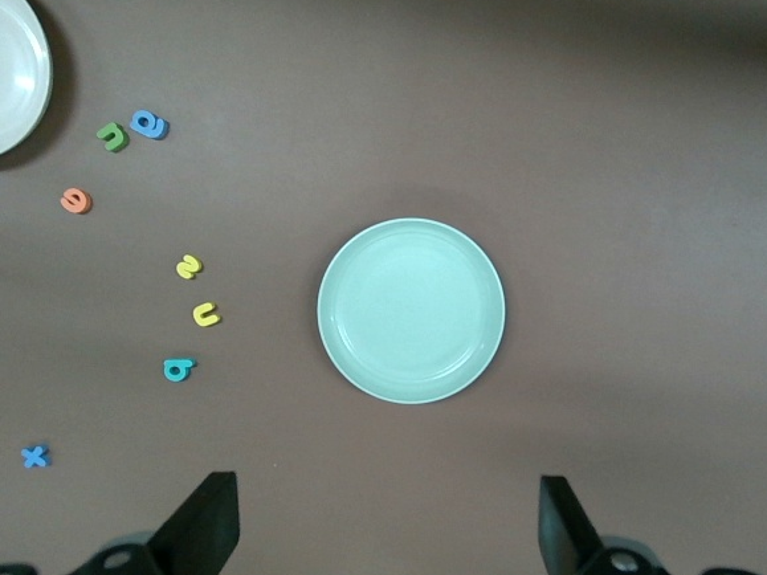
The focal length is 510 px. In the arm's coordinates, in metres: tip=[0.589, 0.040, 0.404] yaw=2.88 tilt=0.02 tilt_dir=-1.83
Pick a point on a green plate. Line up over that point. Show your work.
Green plate: pixel (409, 313)
Spot straight below the gripper: (414, 320)
Error right in the picture ≈ -0.005 m
Error up in the picture ≈ 0.008 m
Picture right, in the arm's axes = (cos(yaw), sin(yaw)) = (cos(2.88), sin(2.88)) = (-0.966, 0.259)
Picture up, in the arm's axes = (-sin(yaw), cos(yaw)) = (-0.259, -0.966)
Move = error right * picture right + error up * picture up = -0.005 * (-0.966, 0.259) + 0.008 * (-0.259, -0.966) = (0.003, -0.009) m
Goal = tip + move = (0.589, 0.040) + (0.003, -0.009) = (0.592, 0.031) m
Distance to move = sqrt(0.003^2 + (-0.009)^2) = 0.009 m
Lined up already (within 0.02 m)? 0.009 < 0.02, so yes
